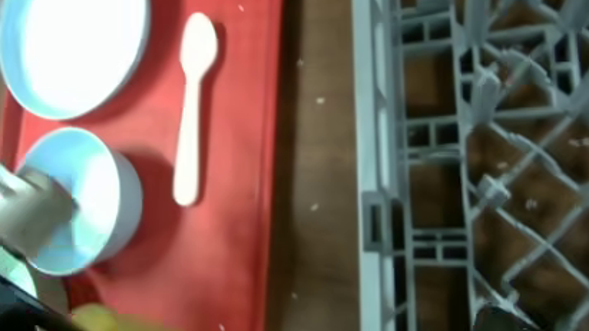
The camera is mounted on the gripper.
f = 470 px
### Point column 444, row 270 is less than 16 cm from camera, true? True or false?
false

### Out of point column 116, row 155 and point column 552, row 288, which is closer in?
Point column 552, row 288 is nearer.

### What is the distance between the camera and point column 424, row 255? [cm]
Point column 424, row 255 sits about 30.3 cm away.

### Estimate the distance that separates point column 424, row 255 and point column 444, row 270. [cm]
Somewhere around 1.6 cm.

### Tell me by how much point column 162, row 285 is farther from the camera than point column 503, row 179. [cm]
Around 7.5 cm, I think.

### Estimate the distance from the camera to point column 424, row 66. [cm]
It's 32.9 cm away.

